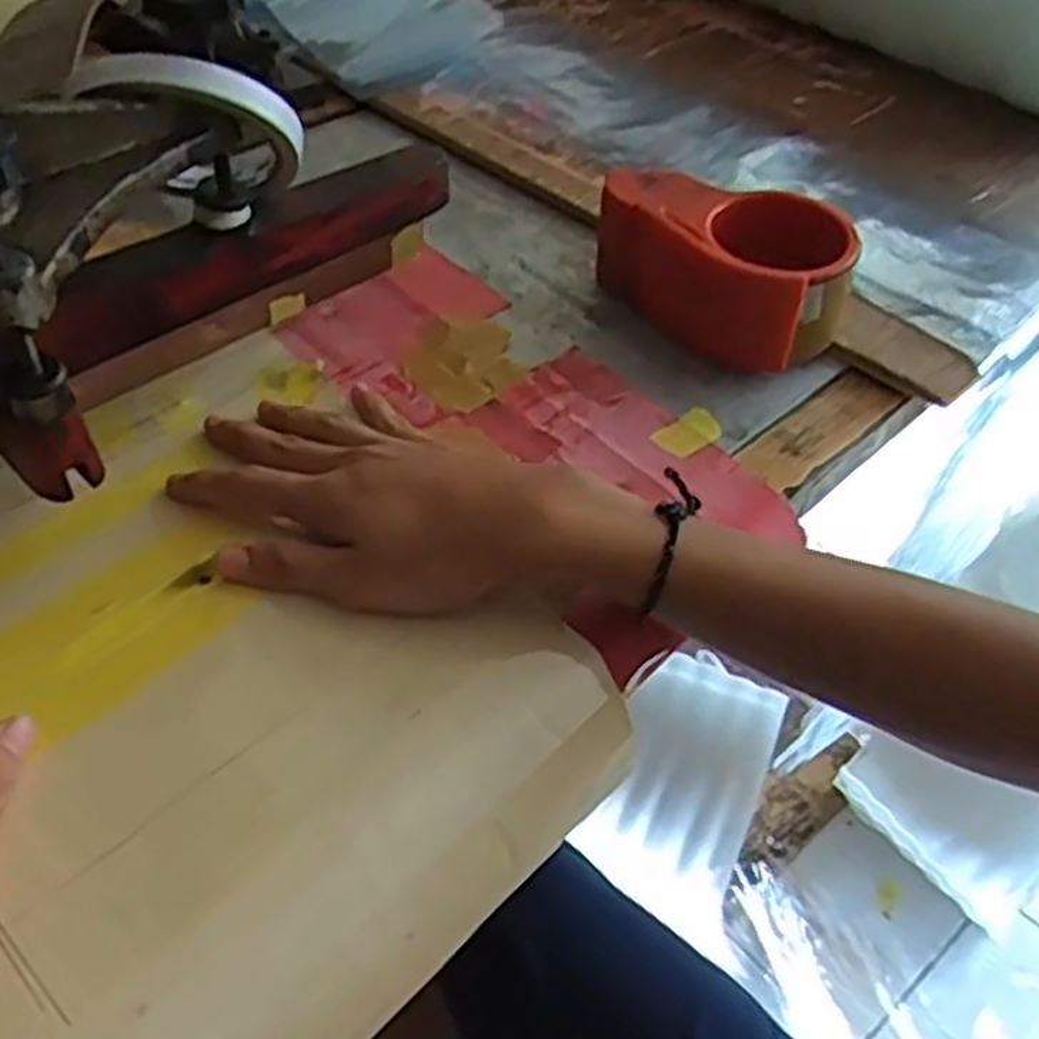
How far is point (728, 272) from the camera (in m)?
0.505
